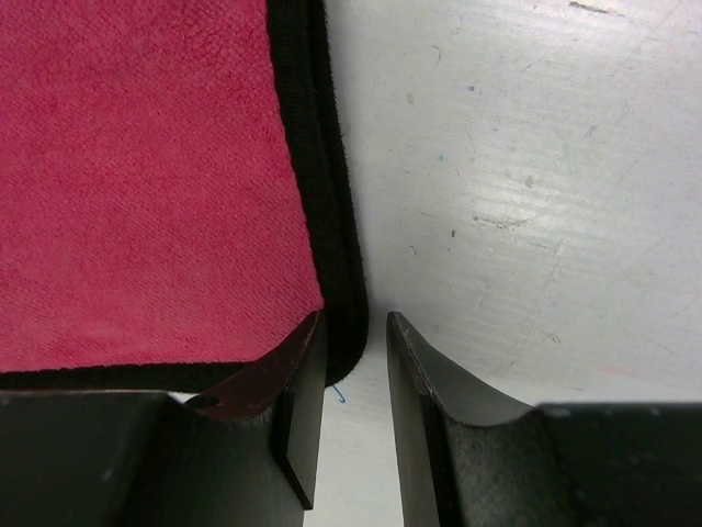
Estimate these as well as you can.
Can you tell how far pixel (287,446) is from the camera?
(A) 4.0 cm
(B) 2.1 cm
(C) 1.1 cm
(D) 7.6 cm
(D)
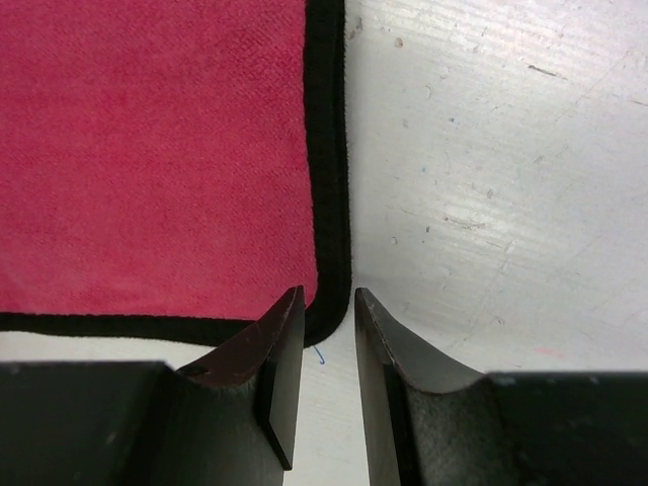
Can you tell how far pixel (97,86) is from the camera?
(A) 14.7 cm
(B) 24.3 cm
(A)
